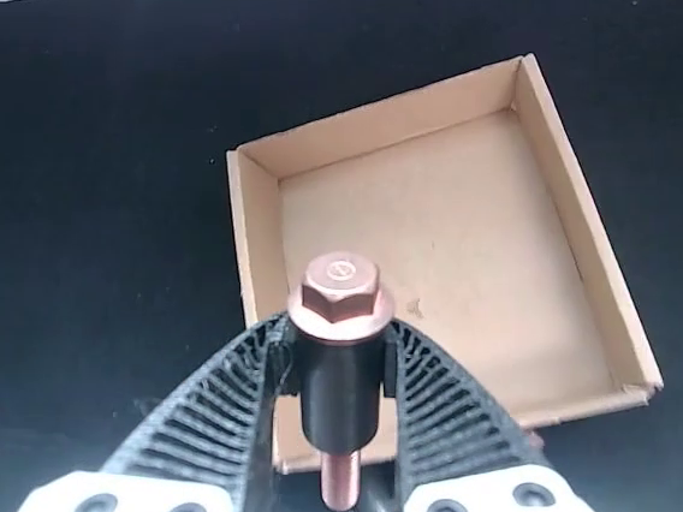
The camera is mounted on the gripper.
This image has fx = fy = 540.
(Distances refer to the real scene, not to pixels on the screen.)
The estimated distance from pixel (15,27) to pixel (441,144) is 34 centimetres.
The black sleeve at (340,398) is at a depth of 13 centimetres.
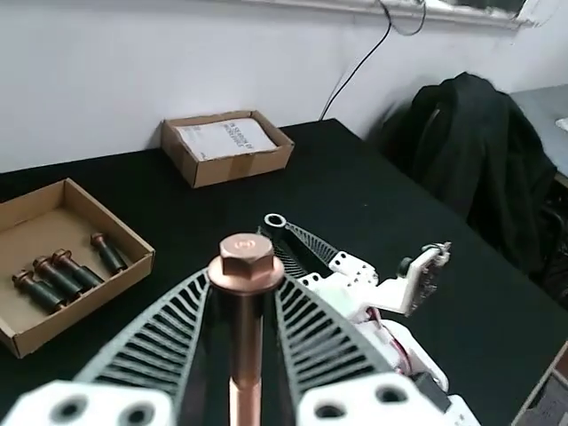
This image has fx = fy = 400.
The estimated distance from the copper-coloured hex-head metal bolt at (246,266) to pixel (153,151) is 55 centimetres.
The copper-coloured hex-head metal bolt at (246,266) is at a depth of 11 centimetres.
